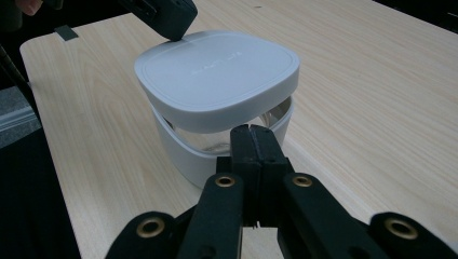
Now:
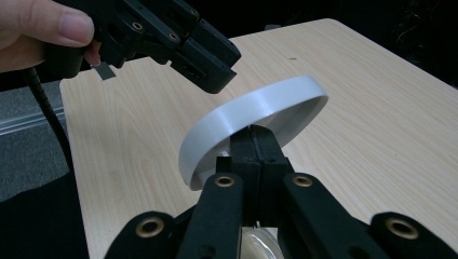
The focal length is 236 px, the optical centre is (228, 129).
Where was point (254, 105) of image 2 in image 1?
moved
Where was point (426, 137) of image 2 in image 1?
[389, 59]
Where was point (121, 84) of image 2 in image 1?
[84, 43]
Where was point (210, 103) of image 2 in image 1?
[175, 50]
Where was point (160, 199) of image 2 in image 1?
[128, 131]
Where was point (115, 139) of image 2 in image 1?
[80, 88]
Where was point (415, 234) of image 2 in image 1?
on the gripper
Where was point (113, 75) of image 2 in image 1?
[76, 35]
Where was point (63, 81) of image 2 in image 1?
[23, 45]
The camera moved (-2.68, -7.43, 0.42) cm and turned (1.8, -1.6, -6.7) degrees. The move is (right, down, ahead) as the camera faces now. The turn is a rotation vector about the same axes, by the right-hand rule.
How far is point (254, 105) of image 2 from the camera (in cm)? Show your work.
Same point in image 1: it moved, so can't triangulate
Depth by eye ≈ 9.1 cm
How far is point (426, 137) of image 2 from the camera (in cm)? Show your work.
Same point in image 1: (389, 59)
Lens distortion: small
With the camera's turn undone = (389, 59) rotated by (-1.8, 1.6, 6.7) degrees = (404, 85)
Disparity in y = 85 - 137 = -52 px
Pixels from centre = 85 - 129 = -44 px
Depth = (focal length × move down - pixels from centre × move ahead) / disparity = (236 × (-7.43) - (-44) × 0.42) / (-52) = (-1753.48 - (-18.48)) / (-52) = -1735 / (-52) = 33.4 cm
